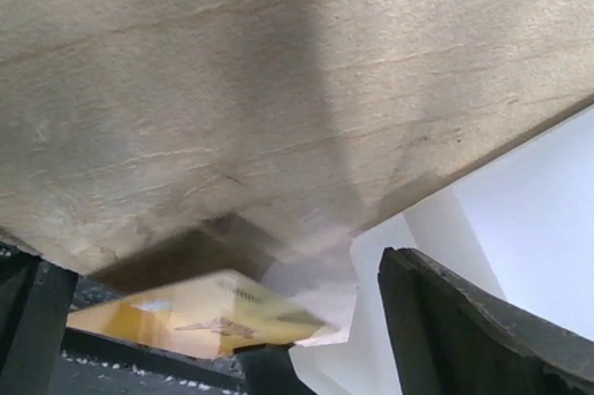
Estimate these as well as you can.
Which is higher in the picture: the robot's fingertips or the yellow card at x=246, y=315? the robot's fingertips
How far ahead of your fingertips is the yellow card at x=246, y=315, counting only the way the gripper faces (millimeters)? 8
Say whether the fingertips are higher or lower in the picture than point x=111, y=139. lower
